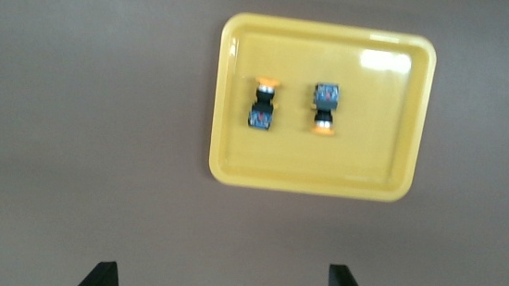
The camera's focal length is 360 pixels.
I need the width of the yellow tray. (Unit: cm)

About 33.4 centimeters

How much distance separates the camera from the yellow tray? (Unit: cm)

About 57.8 centimeters

